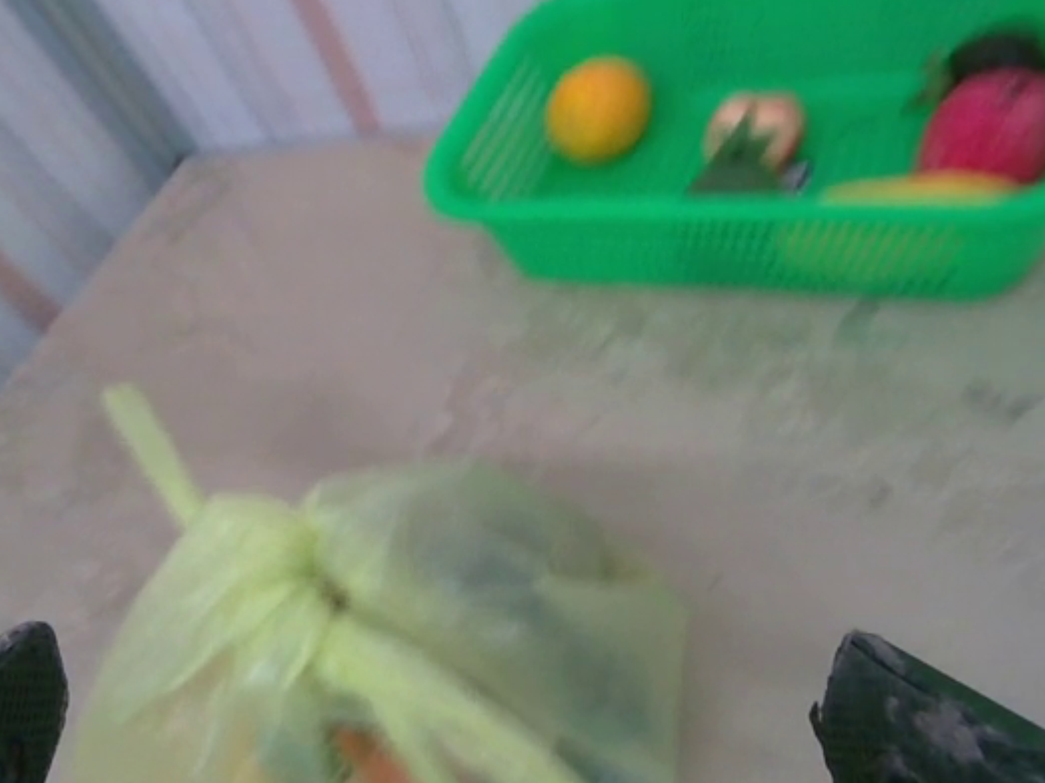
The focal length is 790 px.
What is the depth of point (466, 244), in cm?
61.1
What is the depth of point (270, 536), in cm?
26.9
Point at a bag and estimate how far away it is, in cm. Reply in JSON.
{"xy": [406, 674], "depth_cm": 23.9}
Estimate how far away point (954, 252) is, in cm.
37.8
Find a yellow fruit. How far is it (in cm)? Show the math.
Location: (600, 100)
Opposite edges: (546, 109), (650, 109)
Span in pixels = 650 − 546 = 104 px
True span ≈ 7.5 cm
Depth = focal length × true span ÷ span in pixels = 790 × 7.5 ÷ 104 = 57.0 cm
